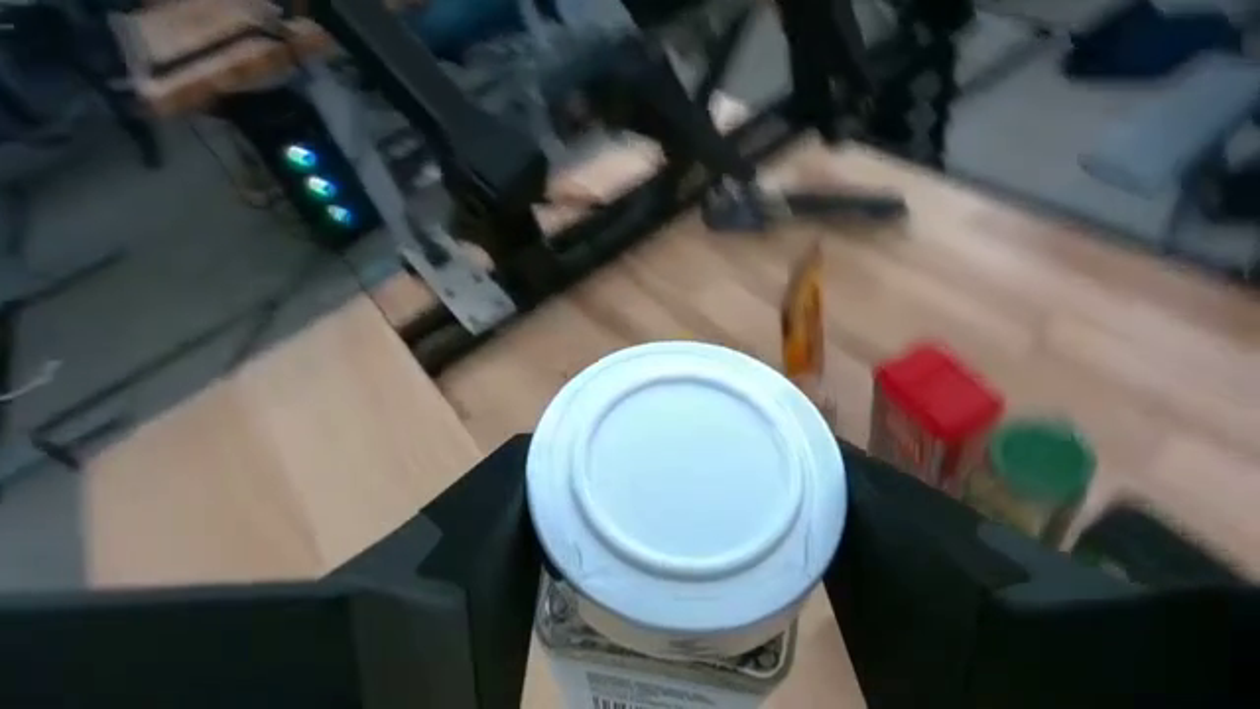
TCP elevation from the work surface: 0.154 m
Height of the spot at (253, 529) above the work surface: 0.000 m
